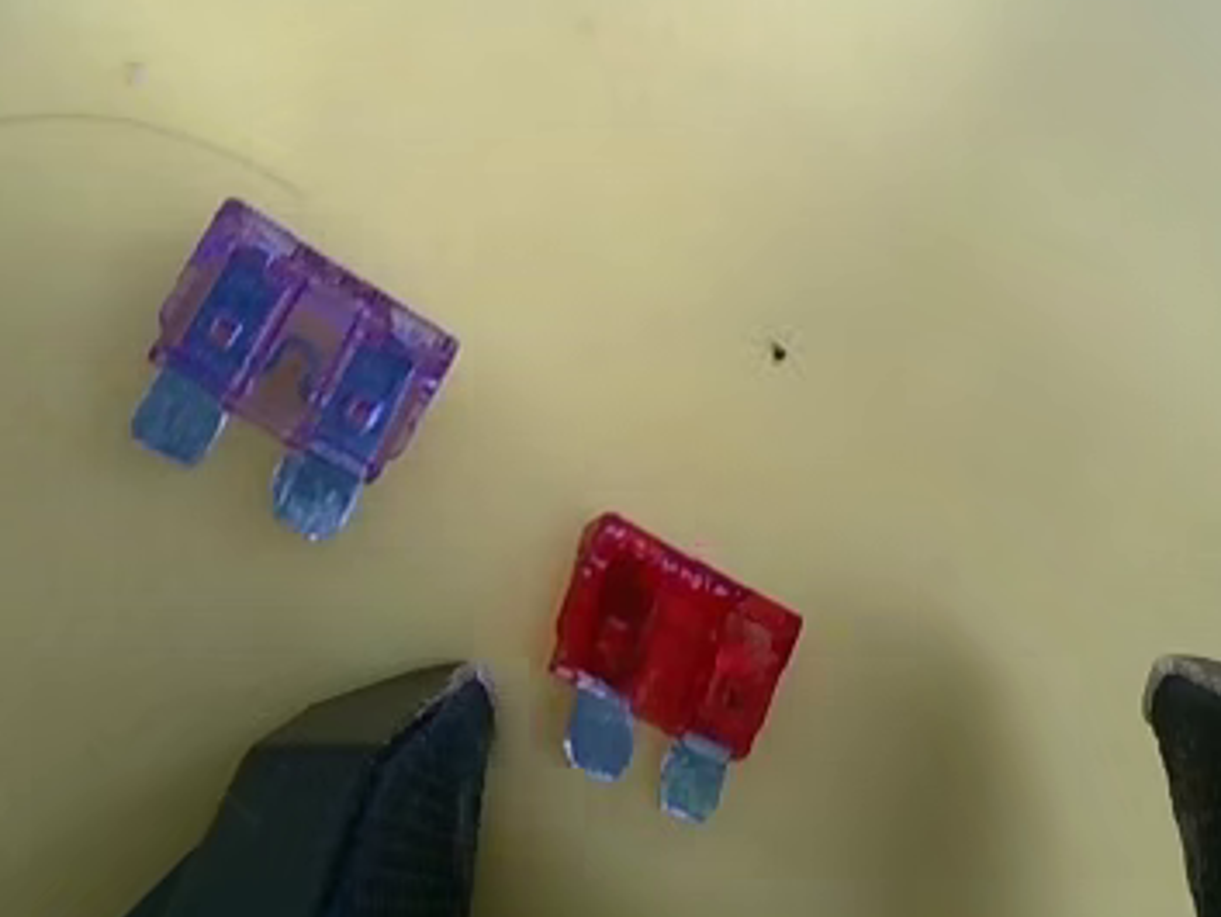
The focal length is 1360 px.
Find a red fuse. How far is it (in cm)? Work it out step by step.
Position in the image: (669, 645)
Endpoints: (599, 776), (704, 565)
Size in pixels = √((704 - 599)² + (776 - 565)²) = 236 px
Actual size ≈ 1.8 cm
Distance = focal length × actual size / size in pixels = 1360 × 1.8 / 236 = 10.4 cm
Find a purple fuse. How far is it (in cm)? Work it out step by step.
Position in the image: (274, 340)
Endpoints: (165, 306), (399, 447)
Size in pixels = √((399 - 165)² + (447 - 306)²) = 273 px
Actual size ≈ 1.7 cm
Distance = focal length × actual size / size in pixels = 1360 × 1.7 / 273 = 8.5 cm
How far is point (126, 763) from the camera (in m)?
0.083
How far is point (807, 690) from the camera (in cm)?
11.2
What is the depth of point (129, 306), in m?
0.095
